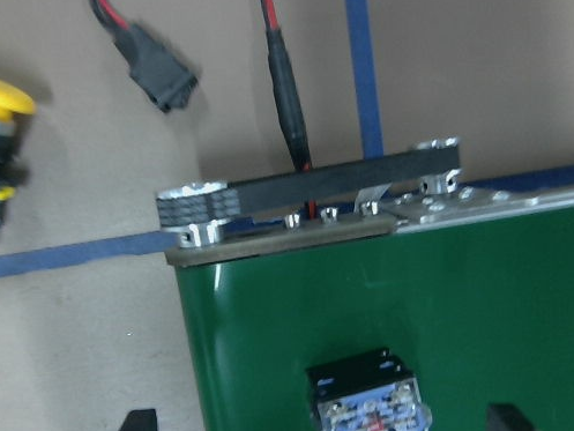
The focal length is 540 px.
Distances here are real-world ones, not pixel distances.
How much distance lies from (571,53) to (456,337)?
0.519 ft

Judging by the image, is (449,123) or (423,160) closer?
(423,160)

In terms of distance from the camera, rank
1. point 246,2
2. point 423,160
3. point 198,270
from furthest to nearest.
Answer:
point 246,2, point 423,160, point 198,270

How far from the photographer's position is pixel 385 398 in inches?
7.01

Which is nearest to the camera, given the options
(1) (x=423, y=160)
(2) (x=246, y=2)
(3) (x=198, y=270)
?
(3) (x=198, y=270)

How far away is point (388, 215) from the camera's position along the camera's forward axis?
196 millimetres

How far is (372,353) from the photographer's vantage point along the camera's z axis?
195 millimetres

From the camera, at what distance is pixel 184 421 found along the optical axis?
26.6 cm

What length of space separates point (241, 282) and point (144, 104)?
105mm

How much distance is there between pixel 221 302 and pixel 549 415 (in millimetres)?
135

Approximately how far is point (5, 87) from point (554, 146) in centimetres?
25.5

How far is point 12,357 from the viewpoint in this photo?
25.2 centimetres

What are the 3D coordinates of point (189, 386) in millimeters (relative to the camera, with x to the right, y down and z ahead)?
(-48, 85, 264)

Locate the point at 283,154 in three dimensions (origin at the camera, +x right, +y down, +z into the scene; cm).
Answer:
(-0.2, -2.9, 25.3)

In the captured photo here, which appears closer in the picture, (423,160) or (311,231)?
(311,231)

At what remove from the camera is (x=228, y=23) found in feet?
0.796

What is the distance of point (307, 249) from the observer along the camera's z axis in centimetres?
18.7

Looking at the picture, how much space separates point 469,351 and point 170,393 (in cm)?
14.5

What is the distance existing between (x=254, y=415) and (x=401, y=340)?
6.0 centimetres

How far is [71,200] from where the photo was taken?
246 mm

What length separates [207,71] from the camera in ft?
0.801

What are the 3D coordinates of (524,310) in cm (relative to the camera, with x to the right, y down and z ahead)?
(8.9, 3.5, 20.1)

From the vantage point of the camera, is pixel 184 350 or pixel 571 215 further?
pixel 184 350
